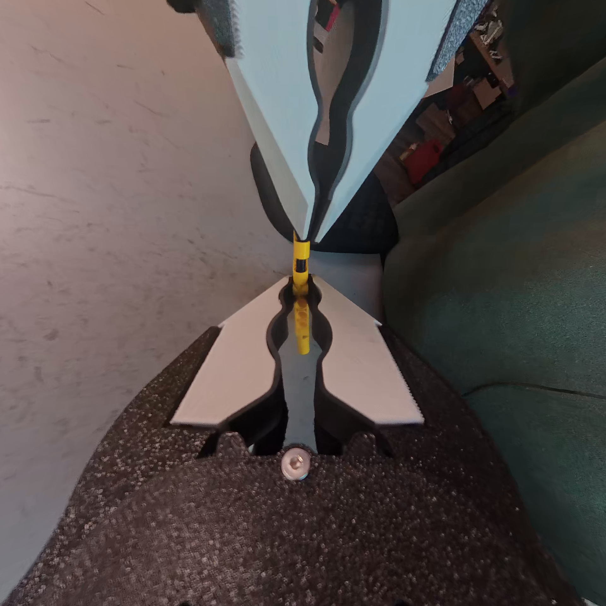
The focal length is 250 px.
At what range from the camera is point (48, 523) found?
0.329 ft

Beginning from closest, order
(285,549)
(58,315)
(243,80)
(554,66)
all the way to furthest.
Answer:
1. (285,549)
2. (243,80)
3. (58,315)
4. (554,66)

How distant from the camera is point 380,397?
70 millimetres

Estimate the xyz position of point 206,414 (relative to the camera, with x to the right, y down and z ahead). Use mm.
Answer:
(-25, 29, 65)

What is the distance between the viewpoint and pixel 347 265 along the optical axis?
0.261 meters

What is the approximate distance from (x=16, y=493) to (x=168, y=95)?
0.264 m

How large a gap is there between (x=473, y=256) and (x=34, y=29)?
33.7 centimetres

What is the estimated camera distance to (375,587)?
0.125 ft

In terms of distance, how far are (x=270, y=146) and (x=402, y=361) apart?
0.081 metres

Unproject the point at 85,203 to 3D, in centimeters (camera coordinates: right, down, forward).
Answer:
(-12.5, -5.7, 14.6)

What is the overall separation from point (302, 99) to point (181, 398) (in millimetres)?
90

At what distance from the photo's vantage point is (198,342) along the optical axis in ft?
0.289

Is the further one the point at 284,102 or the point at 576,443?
the point at 576,443

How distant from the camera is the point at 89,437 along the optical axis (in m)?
0.115

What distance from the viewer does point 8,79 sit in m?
0.145

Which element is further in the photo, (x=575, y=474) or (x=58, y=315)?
(x=575, y=474)

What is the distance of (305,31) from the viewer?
63mm
